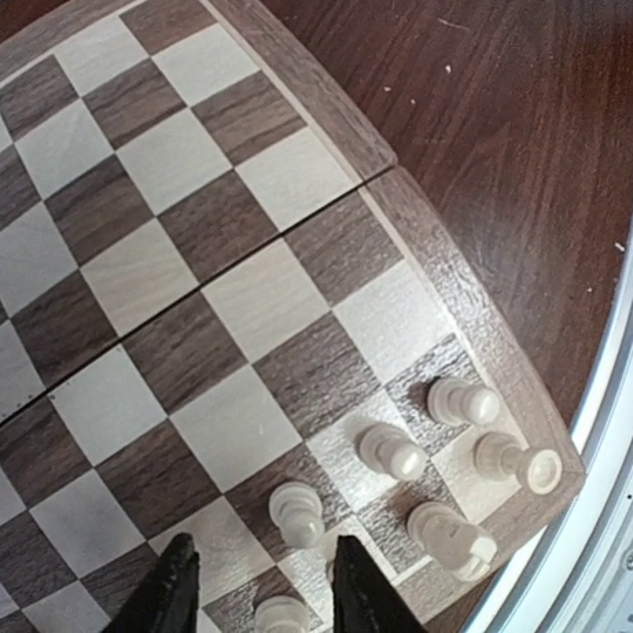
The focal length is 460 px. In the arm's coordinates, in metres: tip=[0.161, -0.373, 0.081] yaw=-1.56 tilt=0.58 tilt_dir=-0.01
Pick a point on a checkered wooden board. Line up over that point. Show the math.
Checkered wooden board: pixel (127, 306)
Going straight down, the gripper lands at: (265, 509)
Error right in the picture ≈ -0.044 m
Error up in the picture ≈ 0.062 m
Picture right, in the arm's axes = (cos(yaw), sin(yaw)) = (cos(-1.56), sin(-1.56)) = (0.011, -1.000)
Picture up, in the arm's axes = (-sin(yaw), cos(yaw)) = (1.000, 0.011)
Move = error right · picture right + error up · picture up = -0.044 · (0.011, -1.000) + 0.062 · (1.000, 0.011) = (0.062, 0.045) m
New position = tip + move = (0.161, -0.373) + (0.062, 0.045) = (0.223, -0.328) m
Length of the move = √(0.062² + 0.045²) = 0.077 m
Lined up to begin with (within 0.02 m)? 0.077 ≥ 0.02, so no
